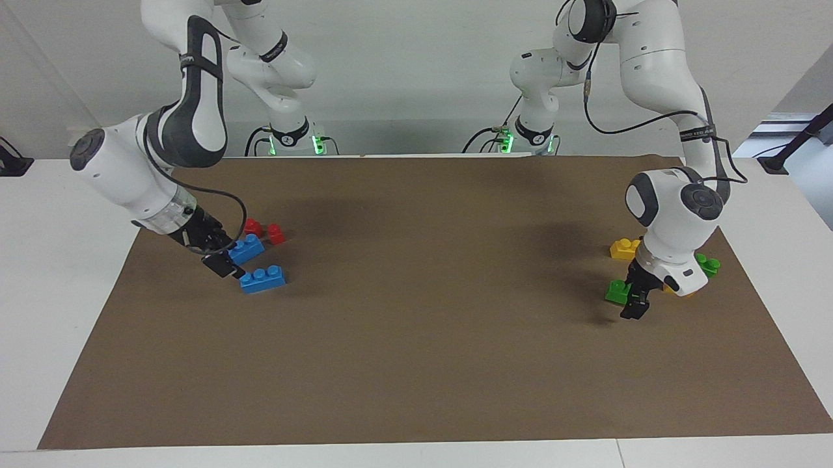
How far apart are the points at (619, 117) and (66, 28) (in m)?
2.34
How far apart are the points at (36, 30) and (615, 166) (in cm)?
211.6
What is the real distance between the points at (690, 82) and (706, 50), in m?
1.28
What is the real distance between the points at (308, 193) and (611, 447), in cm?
95.1
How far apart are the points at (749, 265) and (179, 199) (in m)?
1.33
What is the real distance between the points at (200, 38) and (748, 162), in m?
1.54
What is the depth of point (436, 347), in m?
0.90
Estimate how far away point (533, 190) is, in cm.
117.0
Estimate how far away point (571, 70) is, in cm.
111.5
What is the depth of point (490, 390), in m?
0.84
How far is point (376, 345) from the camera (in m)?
0.90
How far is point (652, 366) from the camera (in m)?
0.88
